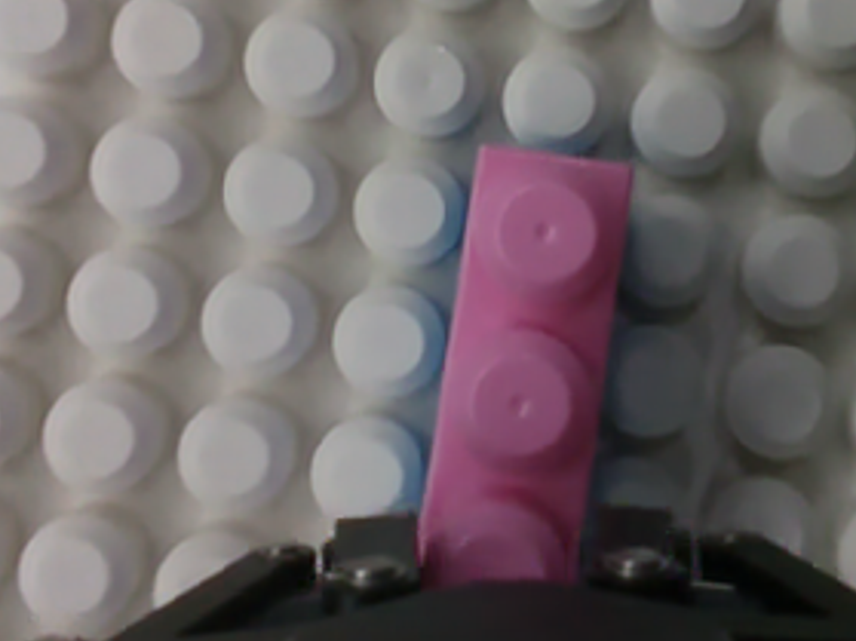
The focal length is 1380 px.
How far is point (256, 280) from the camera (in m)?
0.331
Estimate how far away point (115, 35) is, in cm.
33.5
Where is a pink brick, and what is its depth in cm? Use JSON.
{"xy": [550, 197], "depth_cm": 25.9}
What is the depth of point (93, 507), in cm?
33.0
